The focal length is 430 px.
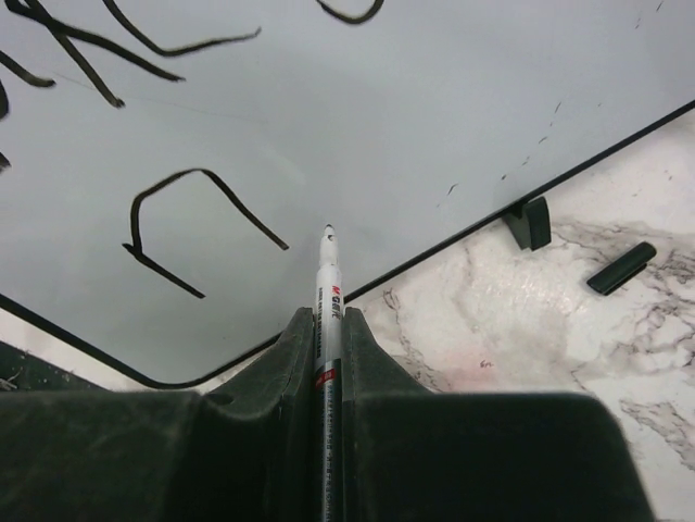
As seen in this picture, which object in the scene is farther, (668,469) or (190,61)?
(668,469)

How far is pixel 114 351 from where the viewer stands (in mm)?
214

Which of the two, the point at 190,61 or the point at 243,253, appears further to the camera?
the point at 243,253

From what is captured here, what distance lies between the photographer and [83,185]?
0.158m

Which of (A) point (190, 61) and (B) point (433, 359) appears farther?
(B) point (433, 359)

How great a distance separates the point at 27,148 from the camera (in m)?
0.144

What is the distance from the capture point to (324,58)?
0.519 ft

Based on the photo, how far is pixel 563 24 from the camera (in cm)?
18.2

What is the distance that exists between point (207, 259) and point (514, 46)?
16.5 cm

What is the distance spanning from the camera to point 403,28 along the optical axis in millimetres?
161

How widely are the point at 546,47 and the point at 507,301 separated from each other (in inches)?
5.52

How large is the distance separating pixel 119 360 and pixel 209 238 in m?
0.088

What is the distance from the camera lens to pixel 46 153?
14.7 cm

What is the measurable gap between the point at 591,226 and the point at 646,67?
89mm

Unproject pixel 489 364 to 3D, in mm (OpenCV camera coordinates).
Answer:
(84, 61, 257)

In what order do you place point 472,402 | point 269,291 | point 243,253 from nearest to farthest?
point 472,402 < point 243,253 < point 269,291

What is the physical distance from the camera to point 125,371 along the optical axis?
0.739 ft

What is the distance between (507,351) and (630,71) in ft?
0.535

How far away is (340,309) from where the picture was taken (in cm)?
14.6

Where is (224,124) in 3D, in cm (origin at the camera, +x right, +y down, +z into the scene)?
(-4.8, -5.3, 16.1)

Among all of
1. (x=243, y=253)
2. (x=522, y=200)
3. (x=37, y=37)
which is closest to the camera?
(x=37, y=37)

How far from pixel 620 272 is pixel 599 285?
0.014 meters

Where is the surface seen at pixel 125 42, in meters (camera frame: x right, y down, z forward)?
(-0.072, -0.070, 0.134)
